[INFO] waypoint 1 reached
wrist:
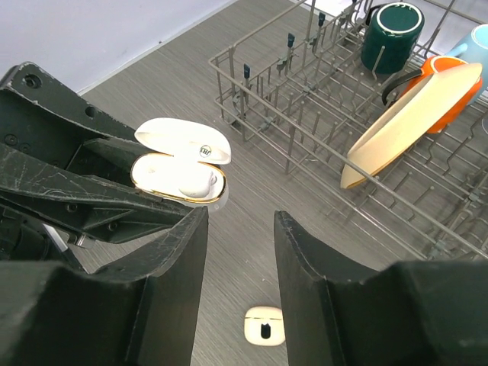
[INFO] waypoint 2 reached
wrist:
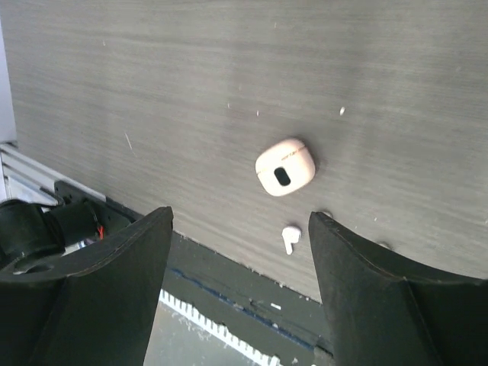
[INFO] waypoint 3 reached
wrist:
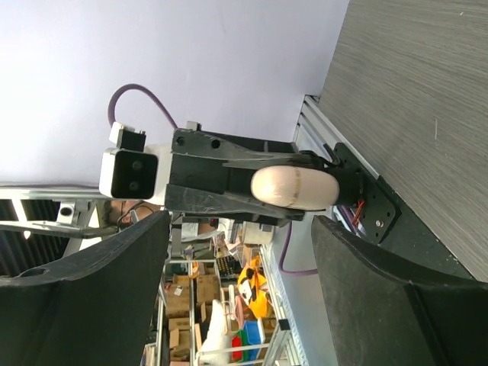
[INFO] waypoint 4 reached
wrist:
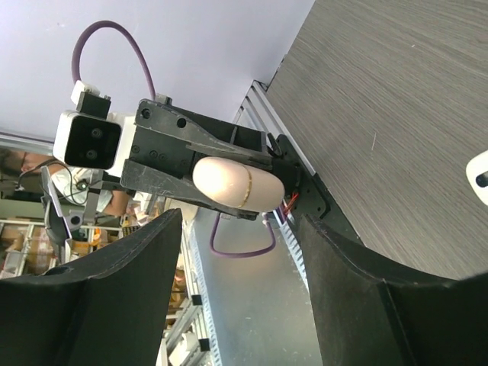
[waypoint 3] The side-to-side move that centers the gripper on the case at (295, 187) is 1 inch right.
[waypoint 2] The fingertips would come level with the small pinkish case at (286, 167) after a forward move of 4 inches.
